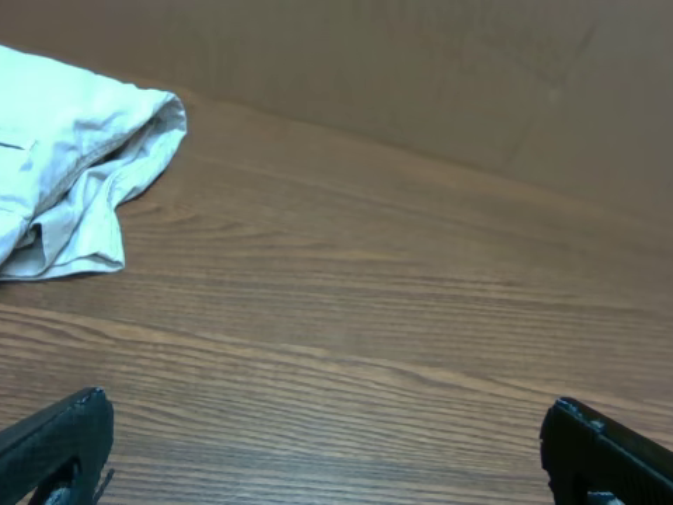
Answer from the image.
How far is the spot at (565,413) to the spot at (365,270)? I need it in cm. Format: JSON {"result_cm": 29.1}
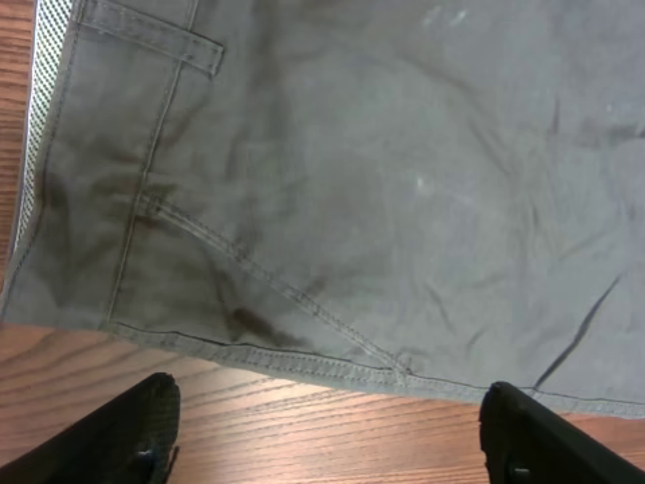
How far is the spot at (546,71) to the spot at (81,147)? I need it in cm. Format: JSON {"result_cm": 20.5}
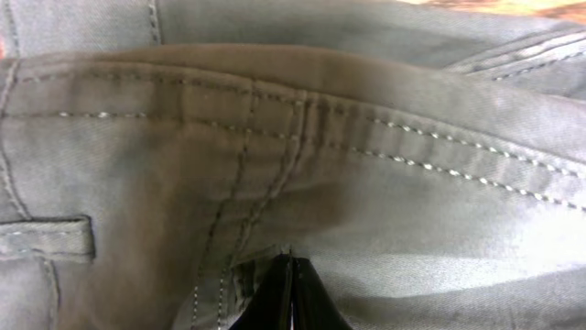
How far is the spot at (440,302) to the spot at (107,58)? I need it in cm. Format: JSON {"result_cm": 13.6}
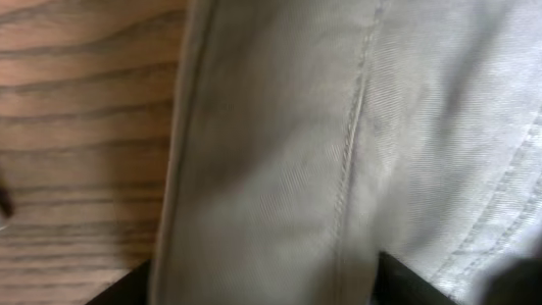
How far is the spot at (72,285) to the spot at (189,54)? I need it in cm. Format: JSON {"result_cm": 7.5}
